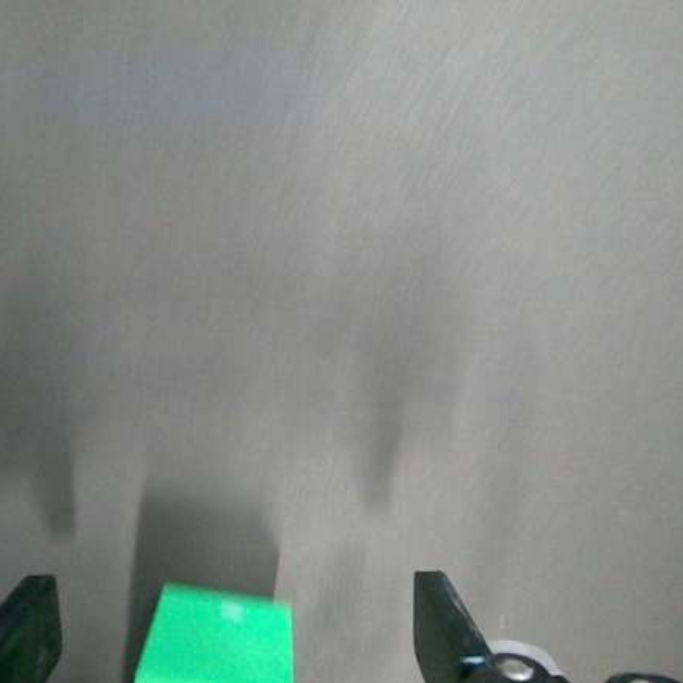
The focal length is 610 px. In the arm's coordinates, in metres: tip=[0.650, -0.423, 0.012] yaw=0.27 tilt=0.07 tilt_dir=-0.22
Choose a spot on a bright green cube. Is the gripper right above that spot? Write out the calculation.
Bright green cube: pixel (214, 675)
Spot straight below the gripper: (238, 613)
Error right in the image ≈ -0.005 m
Error up in the image ≈ -0.004 m
Image right, in the arm's axes = (cos(yaw), sin(yaw)) = (cos(0.27), sin(0.27)) = (0.964, 0.267)
Image up, in the arm's axes = (-sin(yaw), cos(yaw)) = (-0.267, 0.964)
Move = error right × image right + error up × image up = -0.005 × (0.964, 0.267) + (-0.004) × (-0.267, 0.964) = (-0.004, -0.005) m
New position = tip + move = (0.650, -0.423) + (-0.004, -0.005) = (0.646, -0.428) m
Length of the move = √((-0.004)² + (-0.005)²) = 0.006 m
Lined up (within 0.02 m)? 0.006 < 0.02, so yes
